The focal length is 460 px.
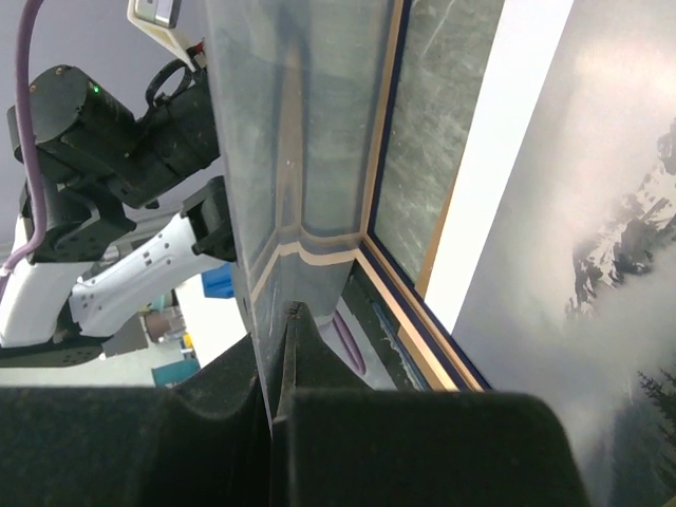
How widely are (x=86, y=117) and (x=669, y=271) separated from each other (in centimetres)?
32.7

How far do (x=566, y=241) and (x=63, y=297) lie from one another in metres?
0.427

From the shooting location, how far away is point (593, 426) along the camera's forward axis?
0.270 m

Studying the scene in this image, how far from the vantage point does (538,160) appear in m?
0.252

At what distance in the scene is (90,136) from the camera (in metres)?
0.291

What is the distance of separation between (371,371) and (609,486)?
0.304m

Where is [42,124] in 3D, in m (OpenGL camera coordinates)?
(-0.191, 0.084, -0.281)

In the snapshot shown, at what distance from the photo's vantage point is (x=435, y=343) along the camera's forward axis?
389 millimetres

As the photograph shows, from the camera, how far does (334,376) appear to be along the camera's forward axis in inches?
3.32

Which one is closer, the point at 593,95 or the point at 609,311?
the point at 593,95

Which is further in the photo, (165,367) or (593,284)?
(165,367)

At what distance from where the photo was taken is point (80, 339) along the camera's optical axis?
479 millimetres

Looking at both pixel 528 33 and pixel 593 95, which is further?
pixel 528 33

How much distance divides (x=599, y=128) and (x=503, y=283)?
0.118 meters

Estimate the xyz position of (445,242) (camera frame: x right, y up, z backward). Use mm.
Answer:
(79, 8, -349)

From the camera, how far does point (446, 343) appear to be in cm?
38.0

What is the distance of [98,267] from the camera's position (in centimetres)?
67.8
